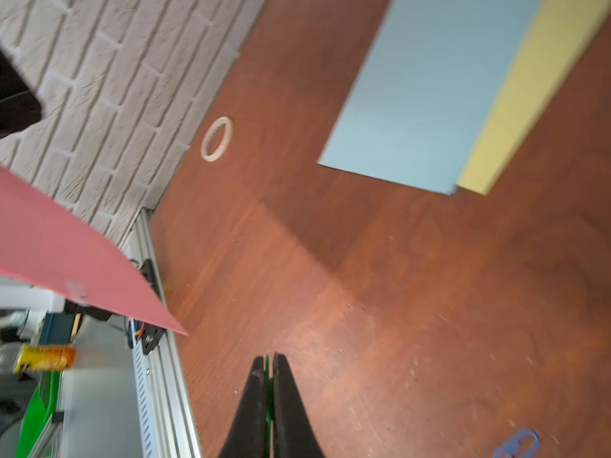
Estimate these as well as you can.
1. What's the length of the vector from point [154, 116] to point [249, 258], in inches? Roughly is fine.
19 inches.
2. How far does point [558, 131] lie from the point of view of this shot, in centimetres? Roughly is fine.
20 centimetres.
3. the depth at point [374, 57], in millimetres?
315 millimetres.
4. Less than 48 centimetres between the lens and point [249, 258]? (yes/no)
Yes.
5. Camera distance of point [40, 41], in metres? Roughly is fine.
0.42 metres.
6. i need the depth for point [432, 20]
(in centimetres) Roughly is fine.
28 centimetres.
